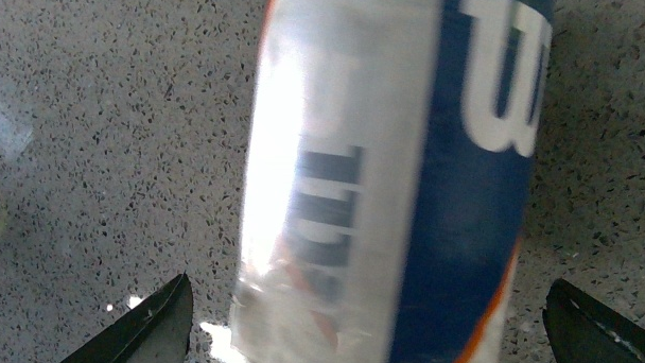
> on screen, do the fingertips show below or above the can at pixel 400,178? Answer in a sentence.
In the 2D image, the fingertips are below the can at pixel 400,178.
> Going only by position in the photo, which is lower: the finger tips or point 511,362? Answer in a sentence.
Point 511,362 is lower in the photo.
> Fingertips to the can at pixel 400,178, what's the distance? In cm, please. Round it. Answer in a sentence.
Distance from the claw tips to the can at pixel 400,178 is estimated at 4 cm.
